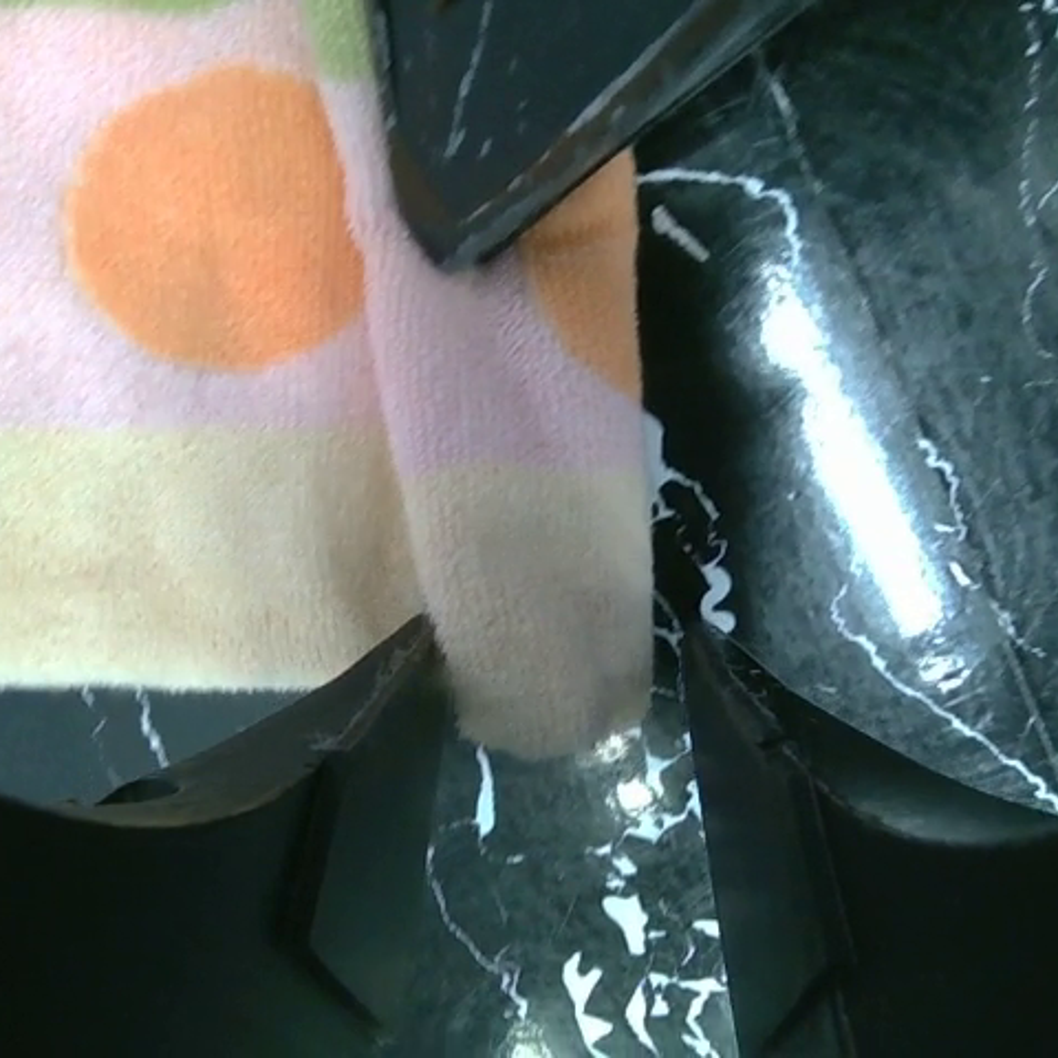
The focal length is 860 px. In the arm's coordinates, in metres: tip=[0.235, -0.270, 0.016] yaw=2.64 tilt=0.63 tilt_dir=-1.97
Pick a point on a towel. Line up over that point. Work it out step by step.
Towel: at (201, 435)
Going straight down, the gripper lands at: (567, 648)
Gap right in the picture ~ -0.056 m
Gap up in the picture ~ 0.037 m
Picture right, in the arm's axes = (cos(yaw), sin(yaw)) = (cos(2.64), sin(2.64)) = (-0.877, 0.481)
Picture up, in the arm's axes = (-sin(yaw), cos(yaw)) = (-0.481, -0.877)
Move = gap right * picture right + gap up * picture up = -0.056 * (-0.877, 0.481) + 0.037 * (-0.481, -0.877) = (0.031, -0.059) m
Target = tip + move = (0.235, -0.270) + (0.031, -0.059) = (0.266, -0.329) m
Distance to move = sqrt(0.031**2 + (-0.059)**2) = 0.067 m
Lined up already (within 0.02 m)? 0.067 >= 0.02, so no
